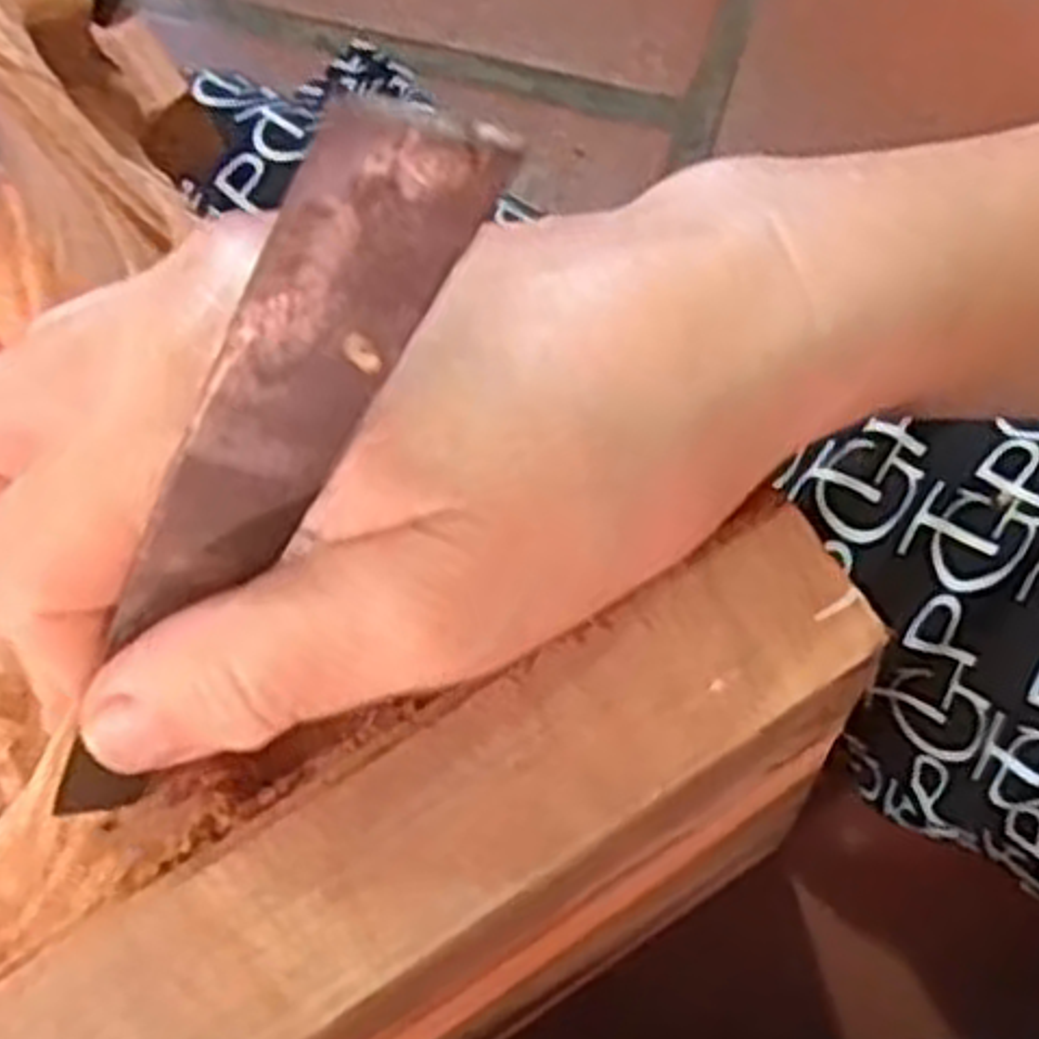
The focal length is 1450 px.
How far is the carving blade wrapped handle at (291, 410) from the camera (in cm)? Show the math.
Endpoints: (433, 112), (85, 813)
Actual size ≈ 10.4 cm
Apparent size = sqrt((433 - 85)^2 + (813 - 112)^2) = 783 px
Depth = focal length * actual size / apparent size = 1450 * 10.4 / 783 = 19.3 cm
